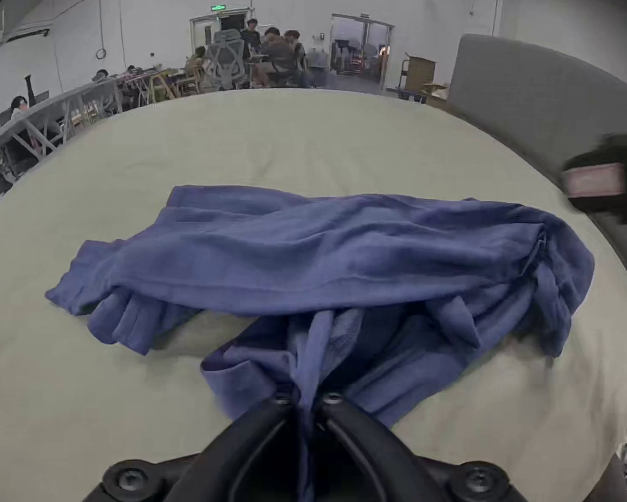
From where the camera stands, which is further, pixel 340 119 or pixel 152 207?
pixel 340 119

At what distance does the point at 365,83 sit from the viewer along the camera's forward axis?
608.3 cm

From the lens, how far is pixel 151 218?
0.23 metres

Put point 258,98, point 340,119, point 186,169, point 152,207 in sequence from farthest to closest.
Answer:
point 258,98 > point 340,119 > point 186,169 > point 152,207

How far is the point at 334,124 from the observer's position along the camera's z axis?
52.8 cm

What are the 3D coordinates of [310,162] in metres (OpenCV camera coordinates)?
(-0.004, -0.131, 0.346)

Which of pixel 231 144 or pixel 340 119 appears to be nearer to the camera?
pixel 231 144

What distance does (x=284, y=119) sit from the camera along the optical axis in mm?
537

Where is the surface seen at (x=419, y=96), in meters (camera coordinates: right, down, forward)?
(2.274, -3.353, 4.268)

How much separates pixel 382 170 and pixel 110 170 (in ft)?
1.61

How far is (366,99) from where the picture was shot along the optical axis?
2.986 ft

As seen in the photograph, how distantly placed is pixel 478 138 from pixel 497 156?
0.19 meters

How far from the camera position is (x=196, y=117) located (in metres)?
0.58

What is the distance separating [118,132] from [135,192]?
1.951ft

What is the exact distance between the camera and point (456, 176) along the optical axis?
1.268 ft

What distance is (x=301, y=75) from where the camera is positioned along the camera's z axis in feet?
12.22

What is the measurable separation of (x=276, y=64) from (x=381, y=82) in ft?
14.24

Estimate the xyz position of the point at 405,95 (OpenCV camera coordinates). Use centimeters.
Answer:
(206.9, -354.2, 453.8)

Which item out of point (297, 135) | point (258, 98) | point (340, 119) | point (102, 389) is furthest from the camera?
point (258, 98)

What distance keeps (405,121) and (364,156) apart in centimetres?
44.0

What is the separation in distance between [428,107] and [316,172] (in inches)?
47.29

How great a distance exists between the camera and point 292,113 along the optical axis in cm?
58.6

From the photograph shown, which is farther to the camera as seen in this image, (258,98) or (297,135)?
(258,98)
